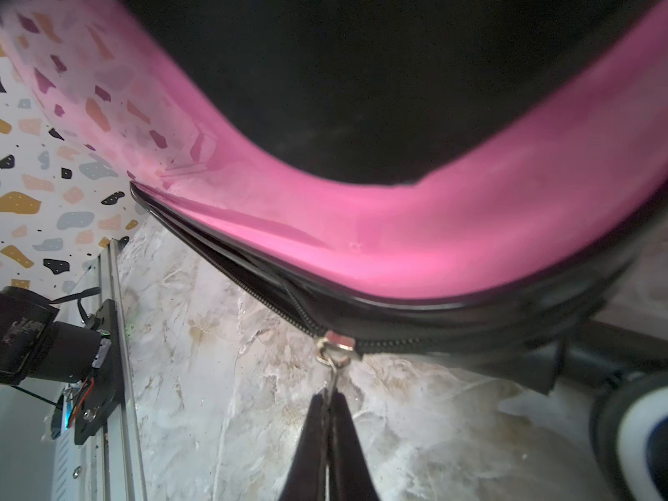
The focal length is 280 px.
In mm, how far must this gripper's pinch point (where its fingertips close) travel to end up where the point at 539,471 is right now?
110

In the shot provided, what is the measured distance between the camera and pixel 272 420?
0.210 m

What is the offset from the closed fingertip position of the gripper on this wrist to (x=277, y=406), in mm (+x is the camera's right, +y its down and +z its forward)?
(-42, 61, 119)

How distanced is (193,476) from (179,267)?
247 millimetres

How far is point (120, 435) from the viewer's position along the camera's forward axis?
0.295 m

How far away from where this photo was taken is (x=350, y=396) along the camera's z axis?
18.9cm

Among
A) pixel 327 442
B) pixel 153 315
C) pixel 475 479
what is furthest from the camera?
pixel 153 315

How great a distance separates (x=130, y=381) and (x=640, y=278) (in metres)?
0.455

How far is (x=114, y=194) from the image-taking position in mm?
580

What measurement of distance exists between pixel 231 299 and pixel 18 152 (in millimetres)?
521

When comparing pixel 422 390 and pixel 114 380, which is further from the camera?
pixel 114 380

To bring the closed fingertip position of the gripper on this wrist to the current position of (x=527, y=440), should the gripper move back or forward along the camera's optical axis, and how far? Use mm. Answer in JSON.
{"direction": "forward", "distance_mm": 41}

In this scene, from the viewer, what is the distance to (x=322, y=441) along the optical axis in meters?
0.073

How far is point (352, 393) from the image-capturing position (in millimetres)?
189

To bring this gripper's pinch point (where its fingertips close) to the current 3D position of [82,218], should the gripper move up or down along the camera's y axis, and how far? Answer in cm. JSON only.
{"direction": "up", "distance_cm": 11.1}

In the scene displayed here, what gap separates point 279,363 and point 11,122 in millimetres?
622

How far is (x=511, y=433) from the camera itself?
0.141 meters

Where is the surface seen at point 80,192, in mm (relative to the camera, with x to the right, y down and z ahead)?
(-505, -107, 546)

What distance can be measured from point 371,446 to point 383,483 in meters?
0.017

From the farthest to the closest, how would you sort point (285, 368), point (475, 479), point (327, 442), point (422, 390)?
point (285, 368) → point (422, 390) → point (475, 479) → point (327, 442)

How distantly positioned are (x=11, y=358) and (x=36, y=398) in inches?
8.32

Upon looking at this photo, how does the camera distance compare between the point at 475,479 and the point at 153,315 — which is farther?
the point at 153,315

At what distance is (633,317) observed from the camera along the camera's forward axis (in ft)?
0.452

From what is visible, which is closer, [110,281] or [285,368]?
[285,368]

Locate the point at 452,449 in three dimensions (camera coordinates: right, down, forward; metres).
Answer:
(0.062, 0.097, 0.150)

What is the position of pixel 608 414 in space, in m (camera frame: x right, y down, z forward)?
(0.090, 0.051, 0.095)

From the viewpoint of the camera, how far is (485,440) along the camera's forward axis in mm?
144
